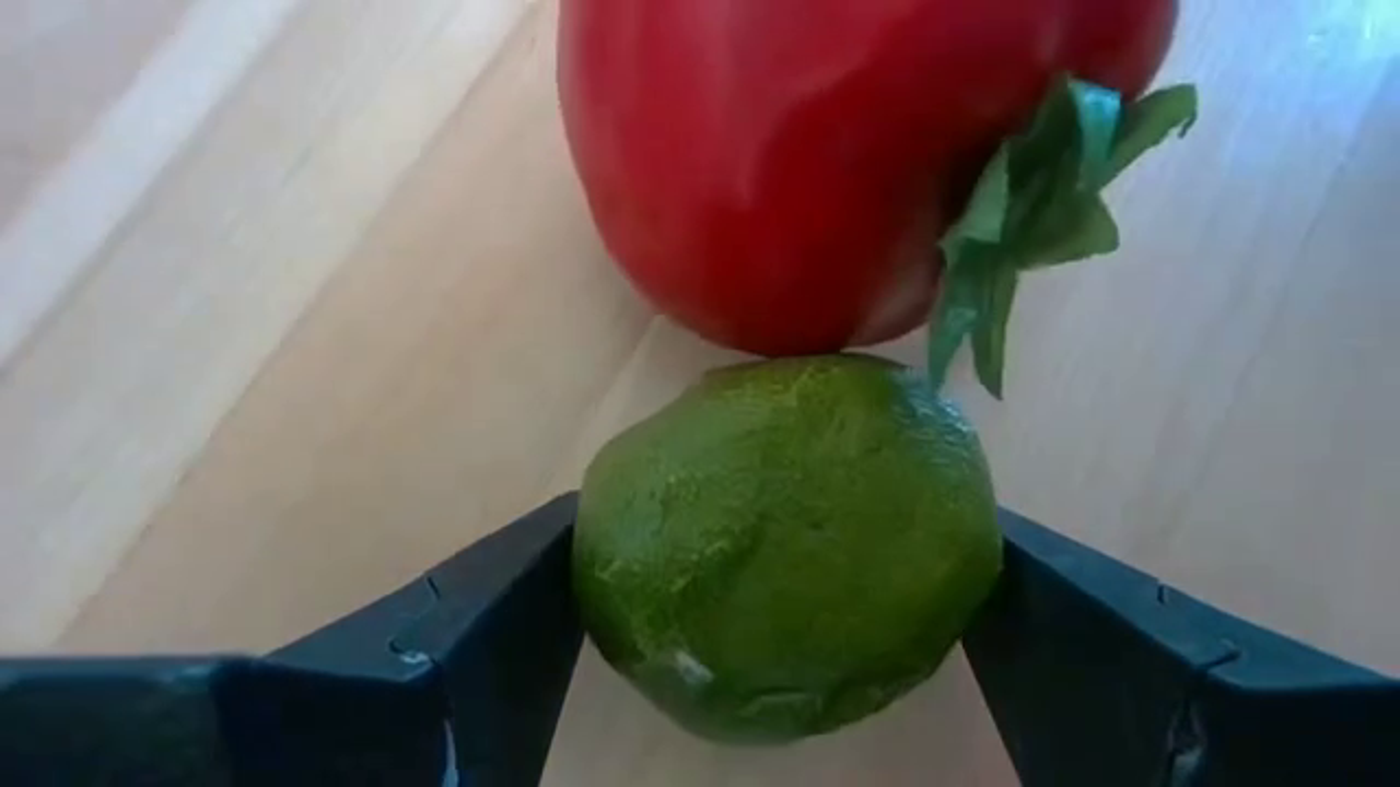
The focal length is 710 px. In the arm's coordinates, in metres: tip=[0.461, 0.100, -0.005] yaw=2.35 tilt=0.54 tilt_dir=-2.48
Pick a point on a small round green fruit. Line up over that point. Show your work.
Small round green fruit: pixel (784, 547)
Going straight down, the gripper lands at: (771, 524)
Error right in the picture ≈ -0.004 m
Error up in the picture ≈ -0.003 m
Picture right, in the arm's axes = (cos(yaw), sin(yaw)) = (cos(2.35), sin(2.35)) = (-0.703, 0.711)
Picture up, in the arm's axes = (-sin(yaw), cos(yaw)) = (-0.711, -0.703)
Move = error right · picture right + error up · picture up = -0.004 · (-0.703, 0.711) + (-0.003) · (-0.711, -0.703) = (0.005, -0.001) m
Goal = tip + move = (0.461, 0.100) + (0.005, -0.001) = (0.466, 0.099) m
Length of the move = √(0.005² + (-0.001)²) = 0.005 m
Lined up before the move (within 0.02 m)? 0.005 < 0.02, so yes
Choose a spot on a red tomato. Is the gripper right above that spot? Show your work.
Red tomato: pixel (854, 156)
Going straight down, the gripper lands at: (771, 524)
Error right in the picture ≈ 0.001 m
Error up in the picture ≈ 0.034 m
Picture right, in the arm's axes = (cos(yaw), sin(yaw)) = (cos(2.35), sin(2.35)) = (-0.703, 0.711)
Picture up, in the arm's axes = (-sin(yaw), cos(yaw)) = (-0.711, -0.703)
Move = error right · picture right + error up · picture up = 0.001 · (-0.703, 0.711) + 0.034 · (-0.711, -0.703) = (-0.025, -0.023) m
Goal = tip + move = (0.461, 0.100) + (-0.025, -0.023) = (0.436, 0.077) m
Length of the move = √((-0.025)² + (-0.023)²) = 0.034 m
Lined up (within 0.02 m)? 0.034 ≥ 0.02, so no
